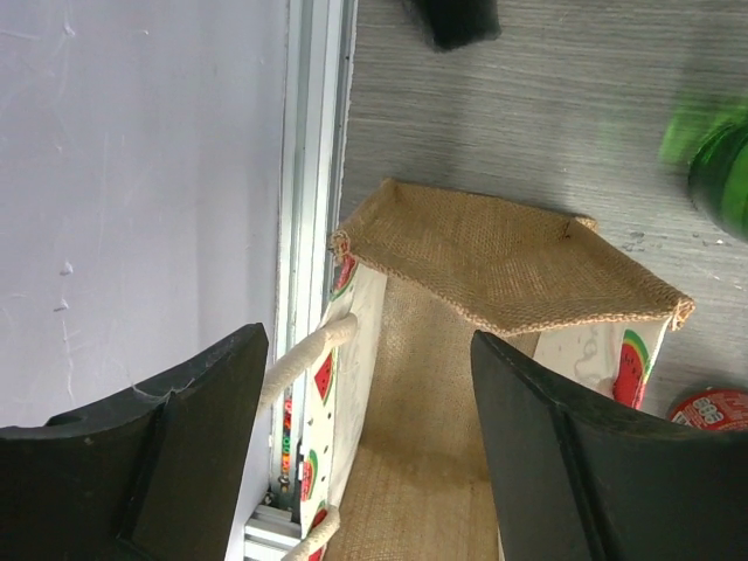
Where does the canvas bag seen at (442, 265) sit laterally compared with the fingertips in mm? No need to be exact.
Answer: right by 32 mm
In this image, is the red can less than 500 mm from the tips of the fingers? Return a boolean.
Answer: true
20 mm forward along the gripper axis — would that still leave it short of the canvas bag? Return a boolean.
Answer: true
